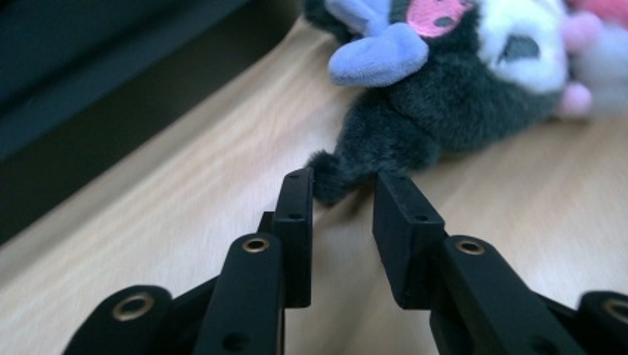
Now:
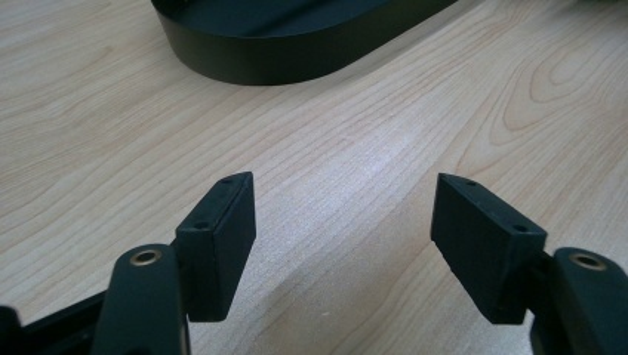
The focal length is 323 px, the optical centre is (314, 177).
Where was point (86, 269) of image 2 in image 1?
out of view
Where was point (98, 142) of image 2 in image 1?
out of view
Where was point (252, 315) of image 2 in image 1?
out of view
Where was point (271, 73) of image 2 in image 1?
out of view
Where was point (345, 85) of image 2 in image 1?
out of view
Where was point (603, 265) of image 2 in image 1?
on the gripper
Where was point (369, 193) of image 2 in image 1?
out of view
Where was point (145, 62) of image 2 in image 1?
out of view
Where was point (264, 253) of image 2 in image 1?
out of view
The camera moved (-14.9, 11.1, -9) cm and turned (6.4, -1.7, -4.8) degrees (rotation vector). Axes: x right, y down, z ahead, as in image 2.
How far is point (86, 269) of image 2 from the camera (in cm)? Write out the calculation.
Same point in image 1: out of view, so can't triangulate
Depth by eye ~ 12.8 cm
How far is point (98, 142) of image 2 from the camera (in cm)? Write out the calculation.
Same point in image 1: out of view, so can't triangulate
Depth by eye ~ 16.8 cm
